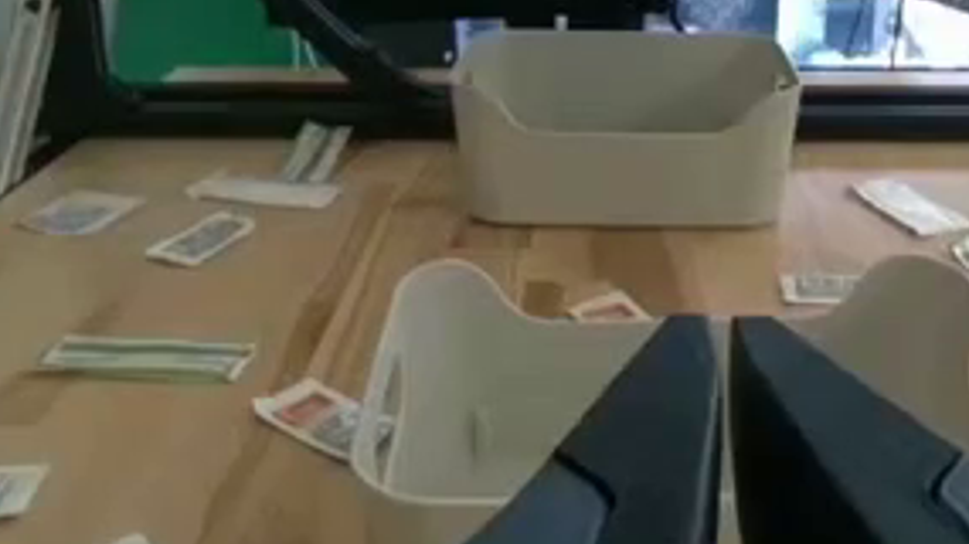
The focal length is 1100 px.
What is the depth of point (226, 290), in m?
0.539
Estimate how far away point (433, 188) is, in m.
0.673
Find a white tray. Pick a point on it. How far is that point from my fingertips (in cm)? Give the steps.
Where the fingertips would meet: at (735, 359), depth ≈ 10.9 cm
White tray: at (596, 86), depth ≈ 71.0 cm
Forward = object depth − fingertip depth = 71.0 − 10.9 = 60.1 cm
Right of the fingertips ≈ -3.1 cm
Down from the fingertips ≈ -7.3 cm
Straight-line distance = √(forward² + right² + down²) = √(60.1² + (-3.1)² + (-7.3)²) = 60.6 cm
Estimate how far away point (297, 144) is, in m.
0.738
